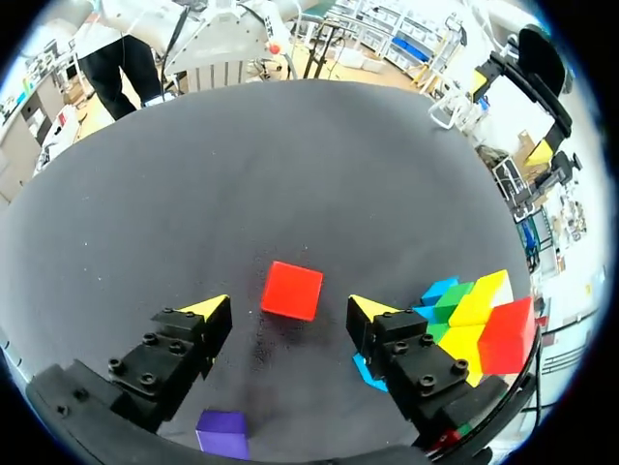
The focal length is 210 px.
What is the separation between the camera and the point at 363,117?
0.247 metres

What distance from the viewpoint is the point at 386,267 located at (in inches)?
6.39

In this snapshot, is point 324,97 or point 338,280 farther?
point 324,97

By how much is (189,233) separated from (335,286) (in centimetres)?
11.5

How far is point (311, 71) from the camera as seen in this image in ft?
5.440

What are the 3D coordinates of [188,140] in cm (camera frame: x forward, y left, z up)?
(16.7, 10.6, 8.3)

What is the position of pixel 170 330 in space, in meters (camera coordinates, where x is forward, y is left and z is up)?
(0.062, 0.050, -0.042)

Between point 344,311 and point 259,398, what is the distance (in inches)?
3.56

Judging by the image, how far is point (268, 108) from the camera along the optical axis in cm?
20.9

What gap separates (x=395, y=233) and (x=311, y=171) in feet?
0.321

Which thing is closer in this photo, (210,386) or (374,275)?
(210,386)

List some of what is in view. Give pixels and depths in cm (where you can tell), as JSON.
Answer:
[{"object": "loose red cube", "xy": [292, 292], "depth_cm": 11.0}, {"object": "purple cube", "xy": [221, 433]}]

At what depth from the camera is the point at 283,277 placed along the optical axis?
0.370 ft

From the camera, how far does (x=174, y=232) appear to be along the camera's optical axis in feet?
0.436

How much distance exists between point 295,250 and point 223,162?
0.323 feet

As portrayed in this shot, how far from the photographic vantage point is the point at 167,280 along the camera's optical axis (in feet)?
0.390

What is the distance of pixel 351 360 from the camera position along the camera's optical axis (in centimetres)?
12.5

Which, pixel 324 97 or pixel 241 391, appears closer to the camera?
pixel 241 391
